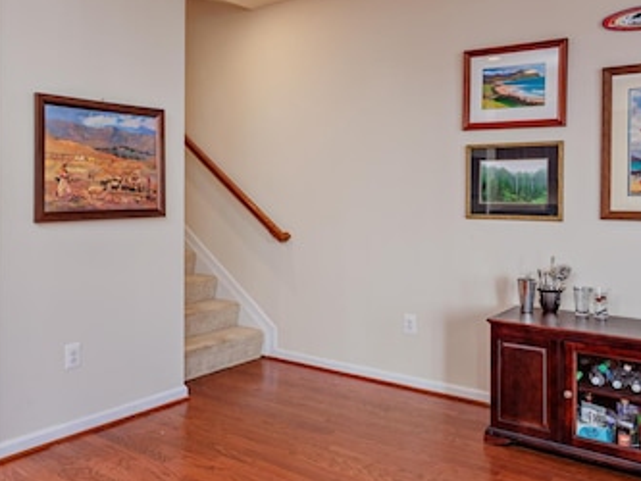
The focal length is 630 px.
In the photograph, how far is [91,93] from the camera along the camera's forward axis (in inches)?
129

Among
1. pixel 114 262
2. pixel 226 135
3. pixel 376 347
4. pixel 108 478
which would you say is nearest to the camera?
pixel 108 478

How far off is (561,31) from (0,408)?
11.6ft

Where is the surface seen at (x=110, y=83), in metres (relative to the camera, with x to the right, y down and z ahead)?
(-1.15, -0.86, 3.37)

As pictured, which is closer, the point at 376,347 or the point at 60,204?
the point at 60,204

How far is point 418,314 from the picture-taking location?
4.17m

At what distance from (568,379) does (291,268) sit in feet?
7.42

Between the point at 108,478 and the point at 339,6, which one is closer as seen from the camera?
the point at 108,478

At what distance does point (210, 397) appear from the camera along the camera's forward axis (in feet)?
13.0

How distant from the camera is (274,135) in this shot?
4853 millimetres

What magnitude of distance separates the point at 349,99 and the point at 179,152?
131 centimetres

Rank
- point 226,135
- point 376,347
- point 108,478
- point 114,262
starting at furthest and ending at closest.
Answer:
point 226,135 → point 376,347 → point 114,262 → point 108,478

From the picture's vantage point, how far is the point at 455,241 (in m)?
3.99

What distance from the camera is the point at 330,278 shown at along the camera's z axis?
4.59 m

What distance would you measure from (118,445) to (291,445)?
882mm

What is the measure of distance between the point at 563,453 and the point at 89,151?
281 centimetres

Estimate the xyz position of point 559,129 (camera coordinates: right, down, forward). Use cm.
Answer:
(133, -62, 359)

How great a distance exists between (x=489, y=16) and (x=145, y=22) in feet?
6.68

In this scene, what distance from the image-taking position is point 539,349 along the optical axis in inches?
123

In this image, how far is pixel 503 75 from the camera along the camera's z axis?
12.3 ft

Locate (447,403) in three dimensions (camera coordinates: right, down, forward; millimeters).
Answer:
(773, 999, 3931)

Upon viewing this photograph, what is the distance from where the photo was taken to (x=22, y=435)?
3026mm

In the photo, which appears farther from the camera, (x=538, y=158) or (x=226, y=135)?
(x=226, y=135)
